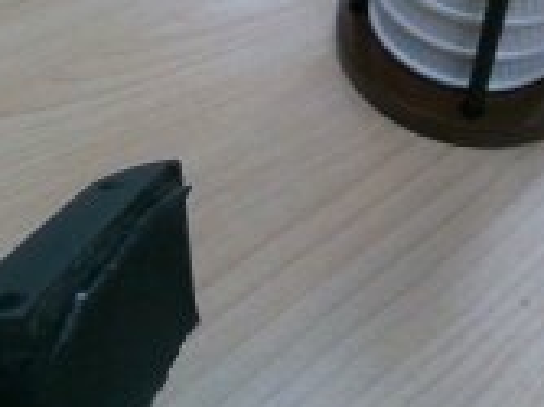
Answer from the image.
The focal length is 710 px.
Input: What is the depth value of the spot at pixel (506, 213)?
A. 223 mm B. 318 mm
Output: A. 223 mm
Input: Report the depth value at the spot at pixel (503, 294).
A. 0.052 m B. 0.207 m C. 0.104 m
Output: B. 0.207 m
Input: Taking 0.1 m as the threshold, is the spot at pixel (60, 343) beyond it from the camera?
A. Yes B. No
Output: B. No
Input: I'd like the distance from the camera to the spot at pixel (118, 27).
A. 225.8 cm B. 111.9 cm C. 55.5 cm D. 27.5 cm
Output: D. 27.5 cm
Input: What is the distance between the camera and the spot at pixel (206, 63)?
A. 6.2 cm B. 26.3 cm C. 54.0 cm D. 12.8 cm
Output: B. 26.3 cm
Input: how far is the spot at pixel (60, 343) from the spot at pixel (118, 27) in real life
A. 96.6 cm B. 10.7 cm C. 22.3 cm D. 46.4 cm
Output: C. 22.3 cm
